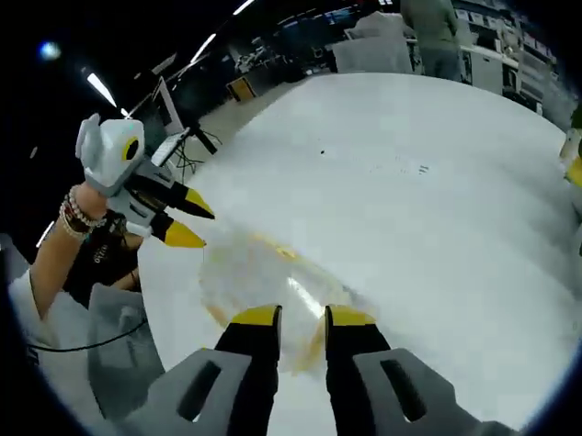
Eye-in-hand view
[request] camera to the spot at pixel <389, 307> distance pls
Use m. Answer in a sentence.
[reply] Along the camera's viewing axis, the spot at pixel <389, 307> is 0.190 meters out.
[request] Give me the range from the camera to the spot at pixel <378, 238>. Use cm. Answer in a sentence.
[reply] In camera coordinates, the spot at pixel <378, 238> has a depth of 24.7 centimeters.
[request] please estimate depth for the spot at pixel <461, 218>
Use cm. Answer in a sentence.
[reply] The camera sees the spot at pixel <461, 218> at a depth of 19.8 centimeters.
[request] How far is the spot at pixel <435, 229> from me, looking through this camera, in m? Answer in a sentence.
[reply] From the viewpoint of this photo, the spot at pixel <435, 229> is 0.212 meters away.
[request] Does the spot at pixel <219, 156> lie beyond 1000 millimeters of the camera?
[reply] no
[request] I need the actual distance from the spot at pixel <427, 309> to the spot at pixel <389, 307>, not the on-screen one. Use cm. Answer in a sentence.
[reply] A straight line from the spot at pixel <427, 309> to the spot at pixel <389, 307> would be 4.8 centimeters long.
